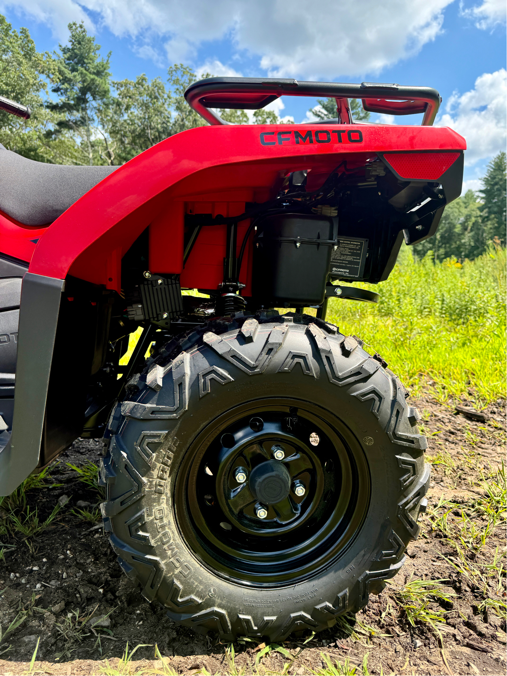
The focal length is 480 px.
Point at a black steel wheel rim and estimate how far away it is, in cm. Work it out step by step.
Location: (273, 486)
Edge pixels: (185, 538), (360, 445)
Size in pixels = √((360 - 185)² + (538 - 445)²) = 198 px
Physical size ≈ 35.7 cm
Depth = focal length · physical size / size in pixels = 480 · 35.7 / 198 = 86.5 cm
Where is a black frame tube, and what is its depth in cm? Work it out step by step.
Location: (310, 90)
Edge pixels: (184, 94), (440, 98)
Size in pixels = √((440 - 184)² + (98 - 94)²) = 256 px
Physical size ≈ 41.2 cm
Depth = focal length · physical size / size in pixels = 480 · 41.2 / 256 = 77.2 cm
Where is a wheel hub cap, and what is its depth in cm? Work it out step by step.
Location: (270, 482)
Edge pixels: (267, 460), (272, 504)
Size in pixels = √((272 - 267)² + (504 - 460)²) = 44 px
Physical size ≈ 7.7 cm
Depth = focal length · physical size / size in pixels = 480 · 7.7 / 44 = 84.0 cm
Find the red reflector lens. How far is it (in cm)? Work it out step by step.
Location: (420, 164)
Edge pixels: (386, 162), (455, 161)
Size in pixels = √((455 - 386)² + (162 - 161)²) = 69 px
Physical size ≈ 11.1 cm
Depth = focal length · physical size / size in pixels = 480 · 11.1 / 69 = 77.2 cm
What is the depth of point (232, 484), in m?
0.880
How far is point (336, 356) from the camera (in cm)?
80.5
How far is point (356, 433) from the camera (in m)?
0.821
